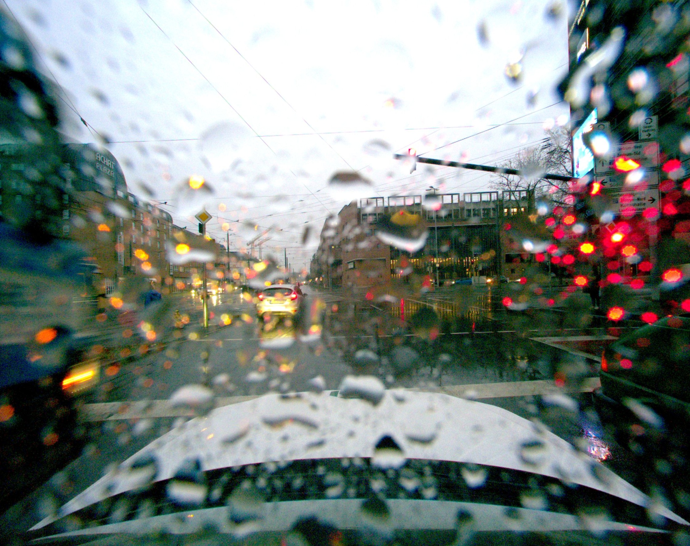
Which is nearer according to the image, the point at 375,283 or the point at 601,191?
the point at 601,191

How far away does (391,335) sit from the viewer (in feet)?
26.5

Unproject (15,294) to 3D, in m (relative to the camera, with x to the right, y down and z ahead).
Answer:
(-1.75, 0.11, 1.60)

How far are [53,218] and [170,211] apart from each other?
978 cm

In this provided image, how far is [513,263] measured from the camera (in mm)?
63620

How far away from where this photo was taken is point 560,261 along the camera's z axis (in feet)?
42.7

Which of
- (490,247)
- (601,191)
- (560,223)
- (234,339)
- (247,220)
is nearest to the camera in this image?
(234,339)

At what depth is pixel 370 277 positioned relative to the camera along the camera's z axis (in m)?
66.5

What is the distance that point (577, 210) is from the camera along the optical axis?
41.4 feet

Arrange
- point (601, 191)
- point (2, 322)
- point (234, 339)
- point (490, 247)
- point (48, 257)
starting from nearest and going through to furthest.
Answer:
1. point (2, 322)
2. point (48, 257)
3. point (234, 339)
4. point (601, 191)
5. point (490, 247)

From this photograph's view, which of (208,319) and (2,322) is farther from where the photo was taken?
(208,319)

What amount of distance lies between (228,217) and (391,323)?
278 inches

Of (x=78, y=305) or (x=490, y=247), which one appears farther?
(x=490, y=247)

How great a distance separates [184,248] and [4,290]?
985 centimetres

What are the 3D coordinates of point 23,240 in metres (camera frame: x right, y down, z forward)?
(-1.74, -0.17, 1.63)

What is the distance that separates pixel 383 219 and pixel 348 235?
1082cm

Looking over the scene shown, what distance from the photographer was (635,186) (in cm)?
1166

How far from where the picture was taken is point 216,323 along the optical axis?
11253mm

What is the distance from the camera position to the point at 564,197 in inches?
504

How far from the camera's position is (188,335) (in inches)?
327

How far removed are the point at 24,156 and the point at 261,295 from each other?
9.74m

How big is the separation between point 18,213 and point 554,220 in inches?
635

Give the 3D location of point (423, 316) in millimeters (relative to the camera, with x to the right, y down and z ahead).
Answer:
(11169, 6120, 41848)
